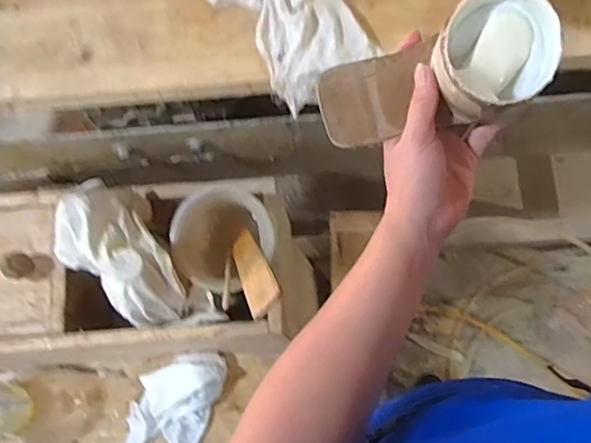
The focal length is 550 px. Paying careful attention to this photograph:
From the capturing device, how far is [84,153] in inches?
26.75

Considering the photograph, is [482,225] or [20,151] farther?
[482,225]

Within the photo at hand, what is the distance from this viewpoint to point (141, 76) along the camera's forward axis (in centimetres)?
56.1

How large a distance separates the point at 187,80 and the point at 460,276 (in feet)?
3.21

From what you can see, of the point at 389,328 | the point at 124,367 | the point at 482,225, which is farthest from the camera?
the point at 482,225

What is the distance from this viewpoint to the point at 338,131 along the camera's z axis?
0.43 meters

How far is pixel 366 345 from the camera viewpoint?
0.36m

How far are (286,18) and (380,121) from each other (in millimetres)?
179

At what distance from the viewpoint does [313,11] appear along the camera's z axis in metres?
0.54

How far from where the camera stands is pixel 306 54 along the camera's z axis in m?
0.54

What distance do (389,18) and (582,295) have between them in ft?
3.42

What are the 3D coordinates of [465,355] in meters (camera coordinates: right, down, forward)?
(0.410, 0.323, 1.281)

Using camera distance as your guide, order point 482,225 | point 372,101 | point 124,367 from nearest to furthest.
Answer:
point 372,101 < point 124,367 < point 482,225

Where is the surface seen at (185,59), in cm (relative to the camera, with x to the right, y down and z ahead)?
(-10.3, -15.3, 56.1)

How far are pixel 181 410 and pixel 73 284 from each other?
0.23 meters

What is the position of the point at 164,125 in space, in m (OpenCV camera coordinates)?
(-0.140, -0.102, 0.627)

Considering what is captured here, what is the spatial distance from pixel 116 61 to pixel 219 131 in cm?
12.5

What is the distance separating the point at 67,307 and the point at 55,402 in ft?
0.70

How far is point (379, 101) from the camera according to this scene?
0.43 meters

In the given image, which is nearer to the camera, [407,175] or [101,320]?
[407,175]

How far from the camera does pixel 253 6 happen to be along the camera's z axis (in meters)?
0.56

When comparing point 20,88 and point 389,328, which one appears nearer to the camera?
point 389,328

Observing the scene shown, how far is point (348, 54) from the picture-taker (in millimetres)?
533
